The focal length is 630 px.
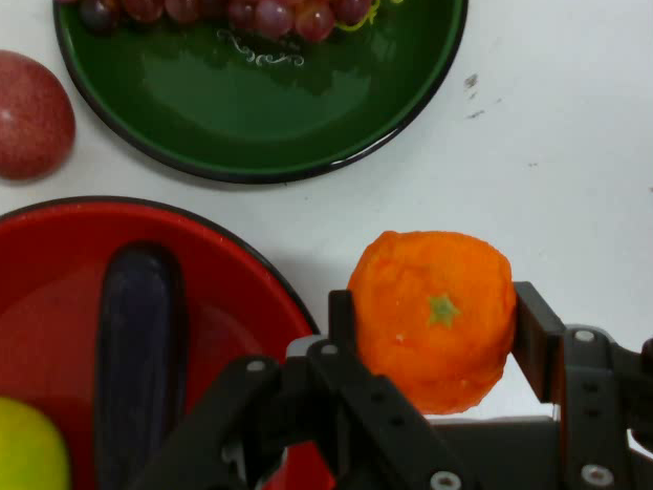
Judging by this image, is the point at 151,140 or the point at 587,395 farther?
the point at 151,140

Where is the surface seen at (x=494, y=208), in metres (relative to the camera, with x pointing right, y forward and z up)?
(0.092, 0.349, 0.020)

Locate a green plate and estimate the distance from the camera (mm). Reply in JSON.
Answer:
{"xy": [266, 111], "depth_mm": 355}

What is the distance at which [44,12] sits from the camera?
0.375 m

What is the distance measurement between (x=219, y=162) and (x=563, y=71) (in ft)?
0.664

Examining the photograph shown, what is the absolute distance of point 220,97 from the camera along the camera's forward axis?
1.171 ft

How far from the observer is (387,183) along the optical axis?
35.1 centimetres

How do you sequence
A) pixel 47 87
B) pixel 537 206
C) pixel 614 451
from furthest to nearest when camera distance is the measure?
pixel 537 206
pixel 47 87
pixel 614 451

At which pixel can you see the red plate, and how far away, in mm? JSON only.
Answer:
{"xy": [57, 256], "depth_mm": 327}

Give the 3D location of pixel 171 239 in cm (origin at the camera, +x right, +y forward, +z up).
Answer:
(-7.7, 31.4, 0.3)

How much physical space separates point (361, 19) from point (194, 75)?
0.098m

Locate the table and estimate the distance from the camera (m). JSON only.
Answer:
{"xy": [581, 163], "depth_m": 0.355}

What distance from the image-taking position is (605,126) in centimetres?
35.9

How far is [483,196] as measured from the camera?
350 mm

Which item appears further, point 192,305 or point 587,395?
point 192,305

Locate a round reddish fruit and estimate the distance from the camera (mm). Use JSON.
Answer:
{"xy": [30, 115], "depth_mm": 309}

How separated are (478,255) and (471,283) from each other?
0.011 meters

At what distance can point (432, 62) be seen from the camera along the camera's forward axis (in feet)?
1.098

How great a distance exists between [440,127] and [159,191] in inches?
6.32

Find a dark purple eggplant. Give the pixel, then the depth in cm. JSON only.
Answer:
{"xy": [142, 352], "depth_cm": 29.0}

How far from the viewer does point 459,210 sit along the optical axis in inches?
13.73

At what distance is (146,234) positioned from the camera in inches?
12.45

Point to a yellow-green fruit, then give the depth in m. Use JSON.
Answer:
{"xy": [25, 452], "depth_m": 0.268}
